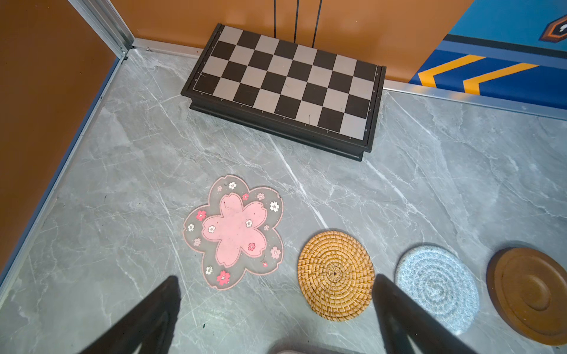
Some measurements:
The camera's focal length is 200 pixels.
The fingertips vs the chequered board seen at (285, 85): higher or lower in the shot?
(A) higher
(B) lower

(B)

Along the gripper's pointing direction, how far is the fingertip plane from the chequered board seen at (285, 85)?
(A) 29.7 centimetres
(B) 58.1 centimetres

(A)

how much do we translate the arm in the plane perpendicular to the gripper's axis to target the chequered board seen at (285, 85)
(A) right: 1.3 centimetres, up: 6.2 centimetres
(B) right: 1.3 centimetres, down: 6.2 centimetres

(A)

